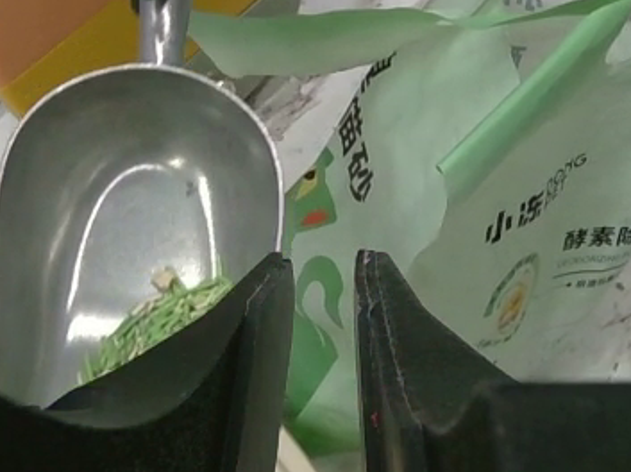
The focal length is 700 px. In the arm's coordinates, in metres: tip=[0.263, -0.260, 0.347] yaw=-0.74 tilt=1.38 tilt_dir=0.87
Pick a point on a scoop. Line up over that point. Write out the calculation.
Scoop: at (127, 224)
Spot straight below the gripper: (452, 462)
Offset right in the image ~ -0.079 m
Offset up in the image ~ 0.042 m
Image right, in the arm's axes = (cos(yaw), sin(yaw)) = (cos(-0.74), sin(-0.74)) = (0.738, -0.674)
Image up, in the arm's axes = (-sin(yaw), cos(yaw)) = (0.674, 0.738)
Move = offset right * image right + offset up * image up = -0.079 * (0.738, -0.674) + 0.042 * (0.674, 0.738) = (-0.030, 0.084) m
Target = tip + move = (0.263, -0.260) + (-0.030, 0.084) = (0.233, -0.176) m
Length of the move = sqrt((-0.030)**2 + 0.084**2) = 0.089 m
Lined up to begin with (within 0.02 m)? 0.089 >= 0.02, so no
